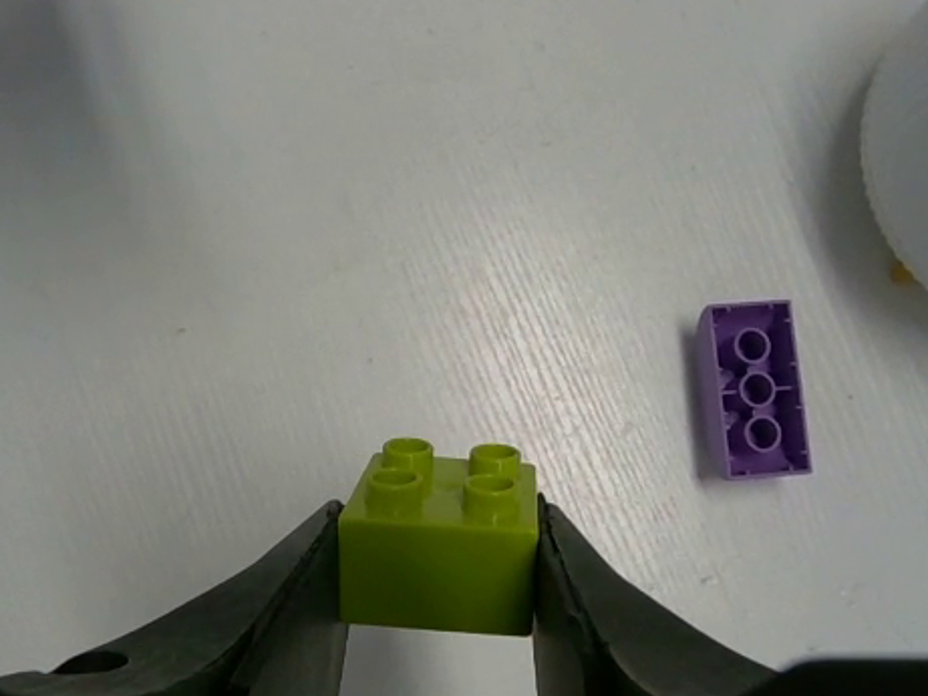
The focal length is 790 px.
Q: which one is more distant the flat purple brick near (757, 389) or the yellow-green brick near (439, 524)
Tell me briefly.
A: The flat purple brick.
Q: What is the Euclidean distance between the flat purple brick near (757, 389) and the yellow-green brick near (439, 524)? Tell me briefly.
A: ~200 millimetres
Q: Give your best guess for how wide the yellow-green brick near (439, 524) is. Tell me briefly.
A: Close to 31 millimetres.
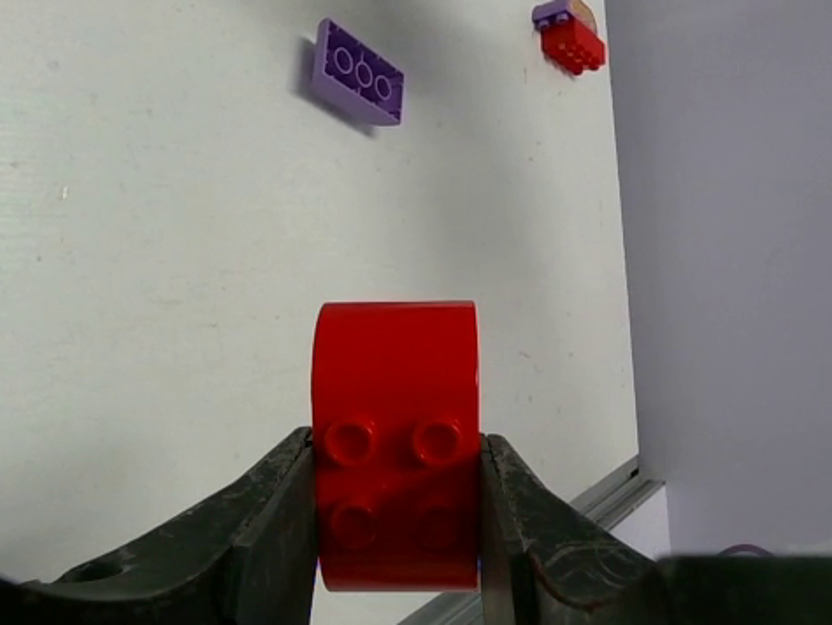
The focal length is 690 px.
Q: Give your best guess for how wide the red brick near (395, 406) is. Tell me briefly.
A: Close to 32 millimetres.
